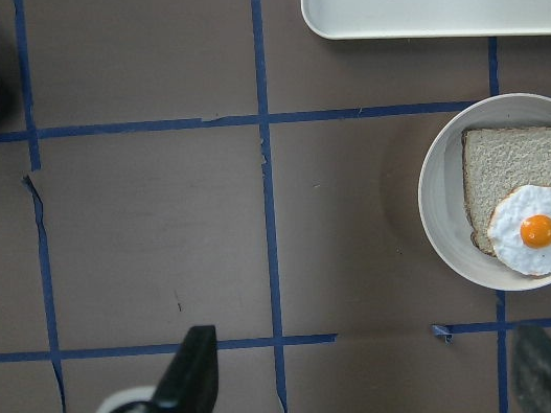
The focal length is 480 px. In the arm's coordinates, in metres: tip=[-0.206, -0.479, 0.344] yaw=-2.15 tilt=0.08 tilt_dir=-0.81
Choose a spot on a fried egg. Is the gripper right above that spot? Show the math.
Fried egg: pixel (534, 229)
Where the gripper would land: (331, 208)
Error right in the picture ≈ 0.201 m
Error up in the picture ≈ -0.022 m
Picture right, in the arm's axes = (cos(yaw), sin(yaw)) = (cos(-2.15), sin(-2.15)) = (-0.547, -0.837)
Picture up, in the arm's axes = (-sin(yaw), cos(yaw)) = (0.837, -0.547)
Move = error right * picture right + error up * picture up = 0.201 * (-0.547, -0.837) + (-0.022) * (0.837, -0.547) = (-0.128, -0.156) m
New position = tip + move = (-0.206, -0.479) + (-0.128, -0.156) = (-0.334, -0.635) m
Distance to move = sqrt((-0.128)^2 + (-0.156)^2) = 0.202 m
Lined up (within 0.02 m)? 0.202 >= 0.02, so no
